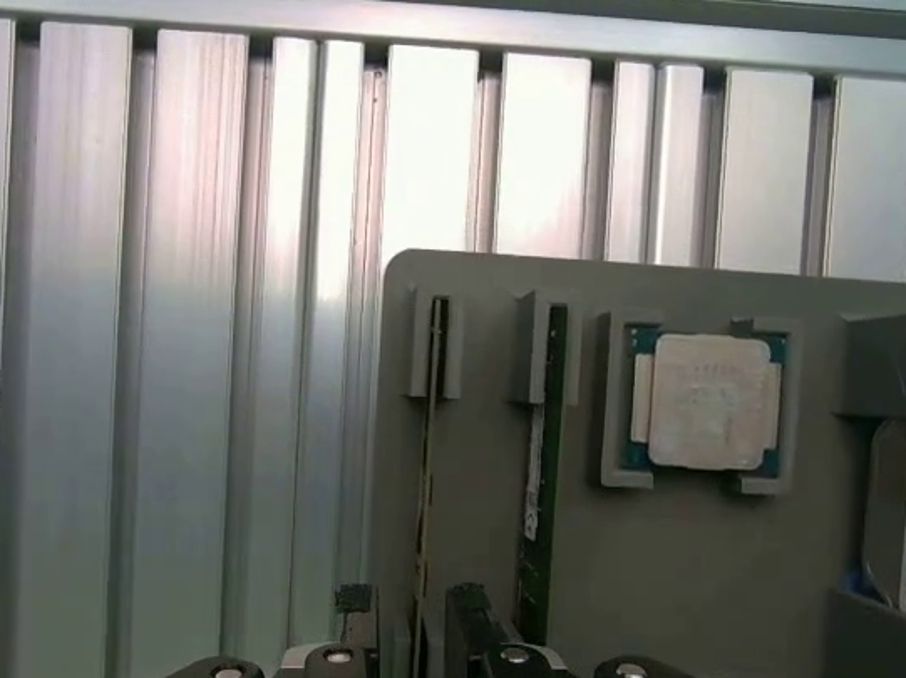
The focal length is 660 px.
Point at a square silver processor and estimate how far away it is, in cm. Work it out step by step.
Position in the image: (709, 417)
Endpoints: (708, 470), (718, 338)
Size in pixels = √((718 - 708)² + (470 - 338)²) = 132 px
Physical size ≈ 4.3 cm
Depth = focal length × physical size / size in pixels = 660 × 4.3 / 132 = 21.5 cm
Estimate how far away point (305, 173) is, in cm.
22.8
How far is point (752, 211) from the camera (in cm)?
23.1
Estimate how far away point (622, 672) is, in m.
0.10
